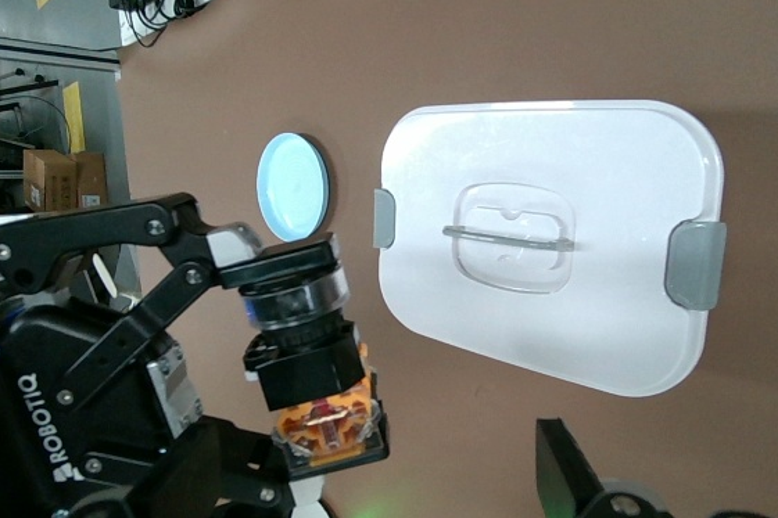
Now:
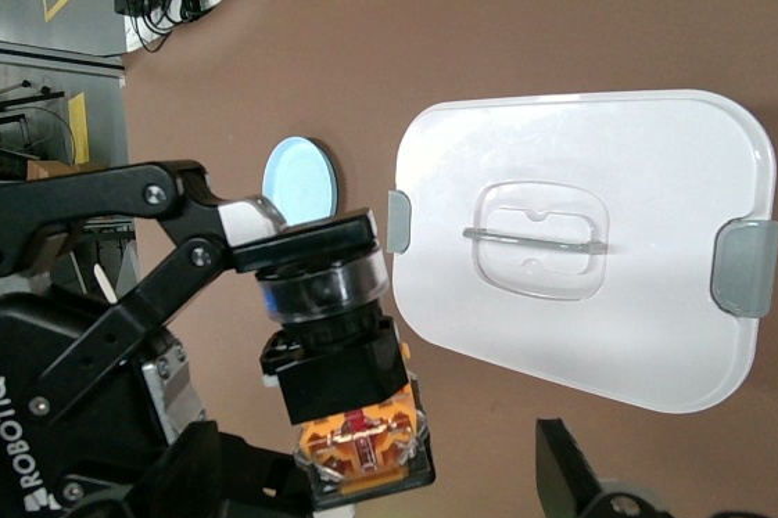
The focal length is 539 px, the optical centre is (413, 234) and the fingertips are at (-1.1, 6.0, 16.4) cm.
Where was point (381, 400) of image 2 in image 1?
[341, 391]
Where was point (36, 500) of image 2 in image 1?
[63, 473]
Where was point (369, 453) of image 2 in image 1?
[333, 434]
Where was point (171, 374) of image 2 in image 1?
[171, 370]
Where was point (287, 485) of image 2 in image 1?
[268, 460]
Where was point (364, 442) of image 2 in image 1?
[328, 425]
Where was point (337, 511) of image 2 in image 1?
[309, 481]
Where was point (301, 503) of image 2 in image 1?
[279, 475]
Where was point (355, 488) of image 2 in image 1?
[322, 462]
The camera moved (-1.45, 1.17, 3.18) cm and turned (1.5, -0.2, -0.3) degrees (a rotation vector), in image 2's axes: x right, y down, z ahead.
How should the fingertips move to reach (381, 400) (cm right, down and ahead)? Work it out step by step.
In image 1: (341, 391)
Lens distortion: small
Corrected for the turn = (341, 391) rotated by (-1.5, 0.2, 0.3) degrees = (341, 406)
Shift in x = 341 - 381 = -40 px
Pixels from centre = 341 - 413 = -72 px
Depth = (focal length * move right - pixels from centre * move ahead) / shift = (539 * (-1.45) - (-72) * 3.18) / (-40) = (-781.55 - (-228.96)) / (-40) = -552.59 / (-40) = 13.8 cm
Right of the camera = (x - centre x) * depth / focal length = (381 - 413) * 13.8 / 539 = -0.8 cm
Down from the camera = (y - centre y) * depth / focal length = (400 - 234) * 13.8 / 539 = 4.3 cm
From the fingertips = (right, down, depth) - fingertips = (-0.8, 4.3, 13.8) - (-1.1, 6.0, 16.4) = (0.3, -1.7, -2.6) cm
If I closed now, would that point be between the fingertips? no
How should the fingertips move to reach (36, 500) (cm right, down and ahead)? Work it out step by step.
In image 1: (63, 473)
Lens distortion: small
Corrected for the turn = (63, 473) rotated by (-1.5, 0.2, 0.3) degrees = (60, 488)
Shift in x = 60 - 36 = 24 px
Pixels from centre = 60 - 413 = -353 px
Depth = (focal length * move right - pixels from centre * move ahead) / shift = (539 * (-1.45) - (-353) * 3.18) / 24 = (-781.55 - (-1122.54)) / 24 = 340.99 / 24 = 14.2 cm
Right of the camera: about -10.1 cm
Down from the camera: about 7.2 cm
From the fingertips = (right, down, depth) - fingertips = (-10.1, 7.2, 14.2) - (-1.1, 6.0, 16.4) = (-9.0, 1.2, -2.2) cm
If I closed now, would that point be between the fingertips? no
